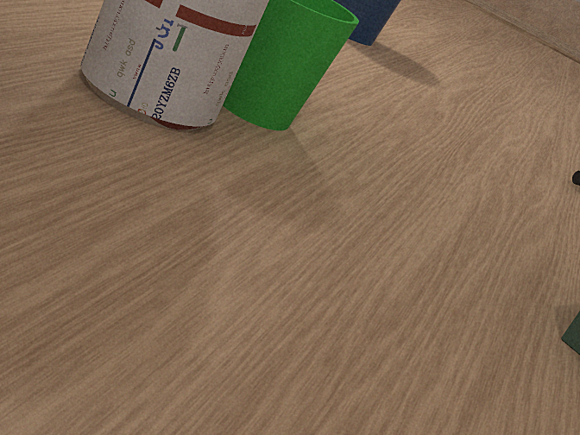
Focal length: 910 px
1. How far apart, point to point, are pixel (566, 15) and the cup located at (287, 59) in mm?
2158
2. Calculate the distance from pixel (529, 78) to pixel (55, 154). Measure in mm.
901
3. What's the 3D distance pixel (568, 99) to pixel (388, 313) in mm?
848
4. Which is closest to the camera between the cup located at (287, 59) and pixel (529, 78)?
cup located at (287, 59)
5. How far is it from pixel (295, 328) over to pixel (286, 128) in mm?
226
